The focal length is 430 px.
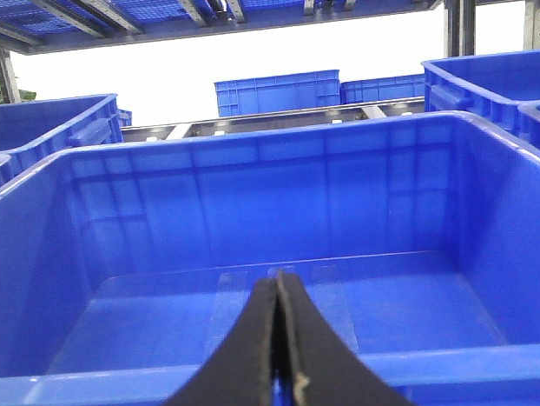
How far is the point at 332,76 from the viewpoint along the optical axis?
4.841 feet

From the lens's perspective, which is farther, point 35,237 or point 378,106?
point 378,106

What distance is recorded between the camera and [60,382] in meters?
0.176

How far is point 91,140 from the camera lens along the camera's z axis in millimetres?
635

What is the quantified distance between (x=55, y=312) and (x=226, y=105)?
1182 millimetres

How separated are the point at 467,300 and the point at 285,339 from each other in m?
0.385

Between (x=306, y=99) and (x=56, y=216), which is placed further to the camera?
(x=306, y=99)

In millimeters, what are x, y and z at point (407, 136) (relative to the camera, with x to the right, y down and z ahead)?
(141, -68, 438)

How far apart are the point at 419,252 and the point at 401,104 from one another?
713mm

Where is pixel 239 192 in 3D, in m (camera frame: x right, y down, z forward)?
(-0.034, -0.011, 0.464)

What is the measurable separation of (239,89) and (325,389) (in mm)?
1495

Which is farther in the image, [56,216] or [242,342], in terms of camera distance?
[56,216]

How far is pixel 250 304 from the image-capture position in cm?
9.7

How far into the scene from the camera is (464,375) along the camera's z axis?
0.547 ft

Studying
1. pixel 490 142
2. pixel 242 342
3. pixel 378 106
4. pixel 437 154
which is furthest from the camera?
pixel 378 106

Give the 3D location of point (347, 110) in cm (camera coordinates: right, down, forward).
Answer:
(20.4, -24.2, 111.9)

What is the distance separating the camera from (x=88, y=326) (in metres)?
0.441

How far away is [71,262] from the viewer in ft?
1.471

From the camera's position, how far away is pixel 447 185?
1.495ft

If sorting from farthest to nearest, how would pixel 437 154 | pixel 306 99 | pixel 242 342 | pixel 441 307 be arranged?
1. pixel 306 99
2. pixel 437 154
3. pixel 441 307
4. pixel 242 342

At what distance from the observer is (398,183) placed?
460 mm

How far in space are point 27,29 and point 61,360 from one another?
1.916 metres

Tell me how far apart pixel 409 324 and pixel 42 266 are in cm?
34.2
